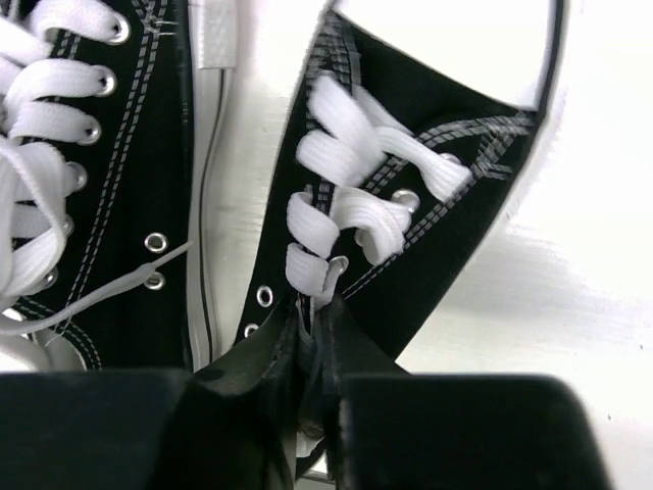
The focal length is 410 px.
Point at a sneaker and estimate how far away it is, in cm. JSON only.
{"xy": [424, 107], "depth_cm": 13.3}
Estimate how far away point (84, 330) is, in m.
0.154
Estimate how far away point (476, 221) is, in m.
0.146
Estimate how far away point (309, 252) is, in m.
0.127
